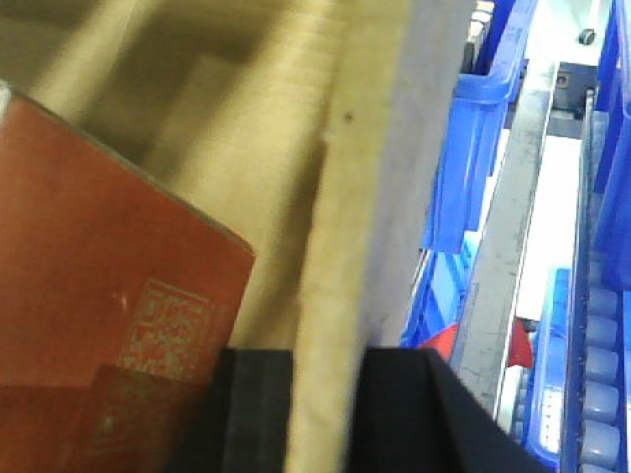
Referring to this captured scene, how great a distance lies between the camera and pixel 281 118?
28.3 centimetres

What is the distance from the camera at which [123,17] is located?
1.007 feet

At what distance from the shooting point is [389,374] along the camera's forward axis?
101 mm

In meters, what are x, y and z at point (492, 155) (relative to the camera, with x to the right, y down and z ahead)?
(0.162, -0.074, 0.622)

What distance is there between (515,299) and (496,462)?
486mm

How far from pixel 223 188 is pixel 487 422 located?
0.199 meters

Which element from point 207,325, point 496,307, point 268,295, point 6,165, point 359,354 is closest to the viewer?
point 359,354

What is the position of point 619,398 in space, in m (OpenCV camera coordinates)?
(0.217, 0.115, 0.490)

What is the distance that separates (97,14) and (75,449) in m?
0.222

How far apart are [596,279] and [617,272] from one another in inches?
0.73

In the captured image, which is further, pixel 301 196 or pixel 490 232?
pixel 490 232

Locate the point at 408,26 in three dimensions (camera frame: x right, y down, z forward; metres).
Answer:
(0.011, -0.024, 0.077)

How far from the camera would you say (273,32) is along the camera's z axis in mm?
288

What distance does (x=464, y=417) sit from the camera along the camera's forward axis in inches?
3.57

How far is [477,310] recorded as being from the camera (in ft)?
1.756

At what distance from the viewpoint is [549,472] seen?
81mm

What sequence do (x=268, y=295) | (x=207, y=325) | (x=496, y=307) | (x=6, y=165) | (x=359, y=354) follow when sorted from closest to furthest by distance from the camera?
(x=359, y=354) → (x=6, y=165) → (x=207, y=325) → (x=268, y=295) → (x=496, y=307)

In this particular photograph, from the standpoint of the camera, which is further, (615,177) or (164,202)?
(615,177)

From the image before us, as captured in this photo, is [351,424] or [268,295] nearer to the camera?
[351,424]

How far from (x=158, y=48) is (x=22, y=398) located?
0.203 metres

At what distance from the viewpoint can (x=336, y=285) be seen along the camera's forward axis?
7.4 cm

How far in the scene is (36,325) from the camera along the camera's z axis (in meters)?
0.127
